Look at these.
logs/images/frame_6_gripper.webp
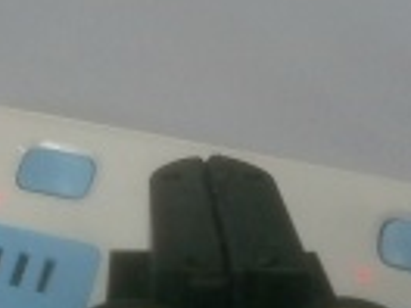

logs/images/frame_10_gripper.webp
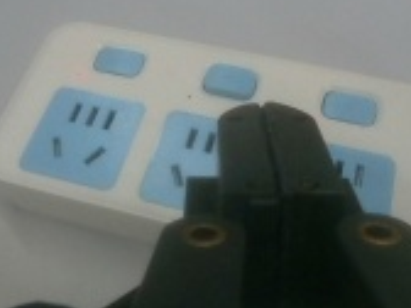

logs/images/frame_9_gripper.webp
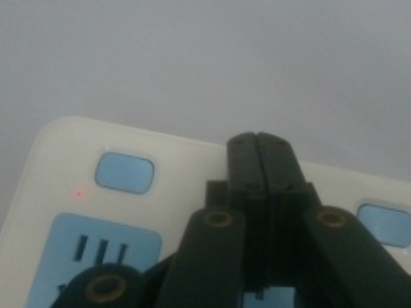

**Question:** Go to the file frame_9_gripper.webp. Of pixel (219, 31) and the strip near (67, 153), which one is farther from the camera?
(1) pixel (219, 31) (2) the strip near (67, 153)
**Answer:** 1

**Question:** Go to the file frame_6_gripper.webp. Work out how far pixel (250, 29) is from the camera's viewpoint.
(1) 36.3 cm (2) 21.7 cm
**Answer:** 2

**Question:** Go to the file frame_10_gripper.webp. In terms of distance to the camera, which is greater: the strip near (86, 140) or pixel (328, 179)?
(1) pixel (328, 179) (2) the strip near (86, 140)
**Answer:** 2

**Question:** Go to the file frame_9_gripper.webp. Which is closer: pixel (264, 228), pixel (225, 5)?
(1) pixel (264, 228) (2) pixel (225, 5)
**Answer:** 1

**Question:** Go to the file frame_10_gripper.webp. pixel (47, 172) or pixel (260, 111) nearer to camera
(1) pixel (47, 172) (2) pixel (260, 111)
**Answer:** 2

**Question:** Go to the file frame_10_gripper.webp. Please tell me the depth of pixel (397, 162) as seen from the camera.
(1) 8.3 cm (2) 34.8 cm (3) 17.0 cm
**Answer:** 3

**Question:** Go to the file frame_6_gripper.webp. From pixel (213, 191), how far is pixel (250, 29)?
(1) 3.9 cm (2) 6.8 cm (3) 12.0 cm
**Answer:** 3

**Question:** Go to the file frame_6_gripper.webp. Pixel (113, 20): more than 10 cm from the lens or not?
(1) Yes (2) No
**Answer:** 1

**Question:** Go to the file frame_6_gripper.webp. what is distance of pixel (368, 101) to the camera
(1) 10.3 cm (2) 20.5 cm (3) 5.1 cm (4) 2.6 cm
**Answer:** 2

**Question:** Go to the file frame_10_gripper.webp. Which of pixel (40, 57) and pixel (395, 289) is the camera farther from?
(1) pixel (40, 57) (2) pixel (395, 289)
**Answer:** 1

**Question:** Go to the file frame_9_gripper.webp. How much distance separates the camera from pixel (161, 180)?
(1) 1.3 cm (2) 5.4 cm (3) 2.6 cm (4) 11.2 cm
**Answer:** 4

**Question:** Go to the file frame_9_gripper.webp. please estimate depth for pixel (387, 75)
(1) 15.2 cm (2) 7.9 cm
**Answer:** 1

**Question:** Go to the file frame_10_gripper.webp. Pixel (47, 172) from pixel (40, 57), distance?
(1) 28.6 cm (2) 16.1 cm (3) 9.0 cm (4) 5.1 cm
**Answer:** 4

